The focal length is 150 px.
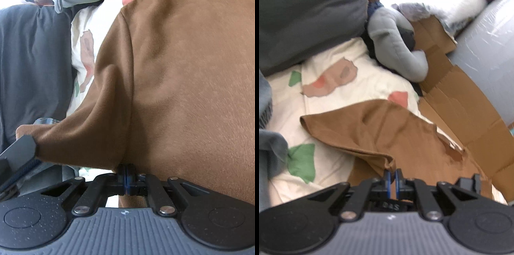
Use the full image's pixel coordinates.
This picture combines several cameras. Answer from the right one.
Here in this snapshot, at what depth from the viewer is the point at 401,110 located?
363 millimetres

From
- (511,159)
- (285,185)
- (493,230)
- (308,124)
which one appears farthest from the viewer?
(511,159)

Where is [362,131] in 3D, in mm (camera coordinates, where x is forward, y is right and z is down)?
(267, -44, 8)

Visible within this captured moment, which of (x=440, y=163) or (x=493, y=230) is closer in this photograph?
(x=493, y=230)

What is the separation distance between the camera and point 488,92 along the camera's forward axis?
19.23 inches

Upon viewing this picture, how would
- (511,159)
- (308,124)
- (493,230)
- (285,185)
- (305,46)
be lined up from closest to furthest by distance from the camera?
(493,230) → (285,185) → (308,124) → (305,46) → (511,159)

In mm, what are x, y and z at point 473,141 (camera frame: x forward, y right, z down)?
(561, 391, 56)

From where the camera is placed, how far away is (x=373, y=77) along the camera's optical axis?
35.0cm

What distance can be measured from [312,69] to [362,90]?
5.49 inches

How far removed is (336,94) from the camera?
30.7 centimetres

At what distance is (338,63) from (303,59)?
0.099 meters

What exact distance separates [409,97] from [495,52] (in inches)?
17.33

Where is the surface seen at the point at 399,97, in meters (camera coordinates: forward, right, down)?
(0.379, 0.035, -0.079)

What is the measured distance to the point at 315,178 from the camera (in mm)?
190

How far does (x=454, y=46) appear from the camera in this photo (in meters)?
0.468

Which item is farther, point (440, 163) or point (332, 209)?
point (440, 163)

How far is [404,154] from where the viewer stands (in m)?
0.317

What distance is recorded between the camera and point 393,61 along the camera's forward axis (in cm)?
36.9

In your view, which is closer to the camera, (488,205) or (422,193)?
(488,205)

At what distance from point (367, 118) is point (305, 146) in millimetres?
136

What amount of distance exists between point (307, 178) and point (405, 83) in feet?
1.159

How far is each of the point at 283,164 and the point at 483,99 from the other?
2.146 ft

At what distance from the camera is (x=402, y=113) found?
0.362 meters
